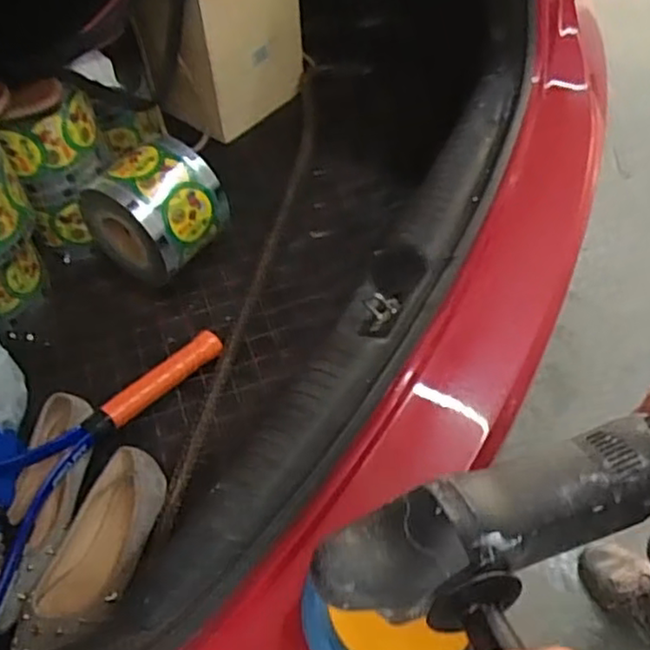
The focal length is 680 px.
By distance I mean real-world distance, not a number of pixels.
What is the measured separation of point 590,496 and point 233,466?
1.407ft

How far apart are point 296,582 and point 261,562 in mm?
48

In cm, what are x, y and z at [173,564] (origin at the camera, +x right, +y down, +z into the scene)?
(-12.3, 19.4, 53.4)

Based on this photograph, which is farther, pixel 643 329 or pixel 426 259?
pixel 643 329

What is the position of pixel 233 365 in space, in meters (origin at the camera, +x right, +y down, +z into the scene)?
(-0.118, 0.053, 0.863)

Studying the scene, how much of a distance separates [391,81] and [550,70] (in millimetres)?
469

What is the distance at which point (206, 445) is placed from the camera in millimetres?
791

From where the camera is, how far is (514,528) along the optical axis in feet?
1.530

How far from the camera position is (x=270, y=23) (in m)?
1.085

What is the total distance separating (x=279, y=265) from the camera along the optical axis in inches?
37.96

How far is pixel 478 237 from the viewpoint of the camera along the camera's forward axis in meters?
0.753

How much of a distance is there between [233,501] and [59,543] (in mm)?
263

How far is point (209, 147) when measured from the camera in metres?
1.124

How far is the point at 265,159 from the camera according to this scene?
3.805 feet

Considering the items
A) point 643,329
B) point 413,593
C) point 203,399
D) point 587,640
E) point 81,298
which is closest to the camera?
point 413,593

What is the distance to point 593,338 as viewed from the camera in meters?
1.438

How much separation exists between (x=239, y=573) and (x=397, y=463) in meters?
0.269

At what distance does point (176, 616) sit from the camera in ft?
1.639

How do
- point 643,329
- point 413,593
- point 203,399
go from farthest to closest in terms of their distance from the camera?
point 643,329 → point 203,399 → point 413,593

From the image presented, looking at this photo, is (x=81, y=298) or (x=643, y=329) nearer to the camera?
(x=81, y=298)

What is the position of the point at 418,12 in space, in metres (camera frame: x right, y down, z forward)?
(0.182, -0.612, 1.370)

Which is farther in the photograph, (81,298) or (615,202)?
(615,202)

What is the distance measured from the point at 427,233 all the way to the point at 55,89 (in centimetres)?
48.5
